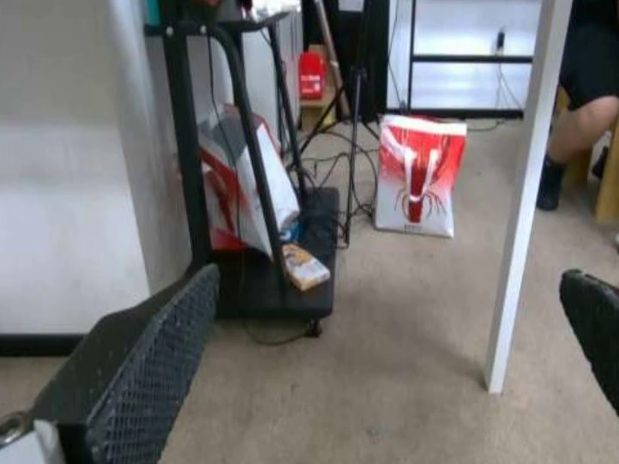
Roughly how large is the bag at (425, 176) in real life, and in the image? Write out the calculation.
Real size ≈ 26.7 cm
Edges: (378, 171), (455, 180)
Apparent size = √((455 − 378)² + (180 − 171)²) = 78 px
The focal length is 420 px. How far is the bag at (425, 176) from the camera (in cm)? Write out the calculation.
Distance from the camera = focal length × real size / apparent size = 420 × 26.7 / 78 = 143.8 cm
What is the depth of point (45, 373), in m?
0.971
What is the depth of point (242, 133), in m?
1.056
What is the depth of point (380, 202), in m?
1.520
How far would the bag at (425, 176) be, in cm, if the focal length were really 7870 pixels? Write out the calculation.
Distance from the camera = focal length × real size / apparent size = 7870 × 26.7 / 78 = 2694.0 cm
